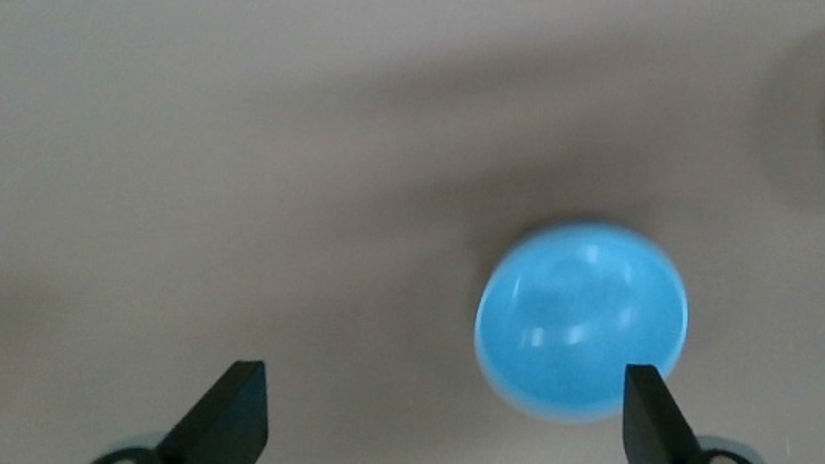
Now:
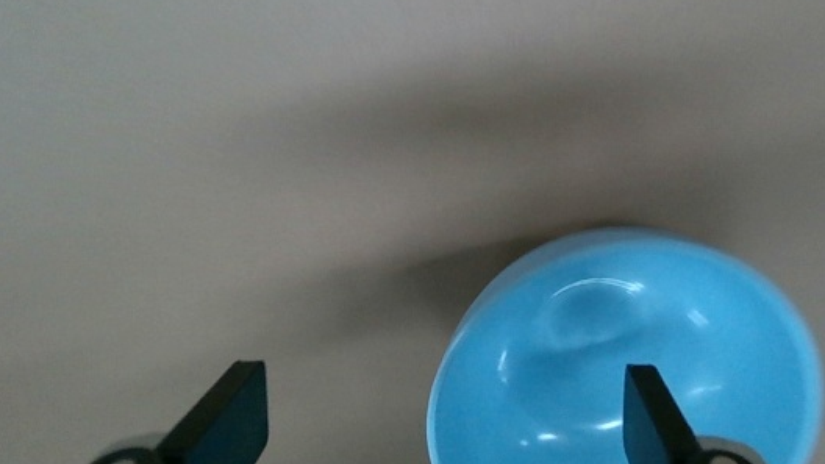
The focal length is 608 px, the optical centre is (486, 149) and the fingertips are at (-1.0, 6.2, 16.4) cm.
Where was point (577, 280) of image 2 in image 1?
[560, 255]
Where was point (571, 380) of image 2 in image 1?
[556, 306]
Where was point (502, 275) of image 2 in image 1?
[515, 251]
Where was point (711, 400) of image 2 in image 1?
[632, 325]
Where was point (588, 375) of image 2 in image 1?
[566, 303]
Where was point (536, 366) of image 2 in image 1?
[536, 299]
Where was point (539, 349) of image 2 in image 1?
[537, 289]
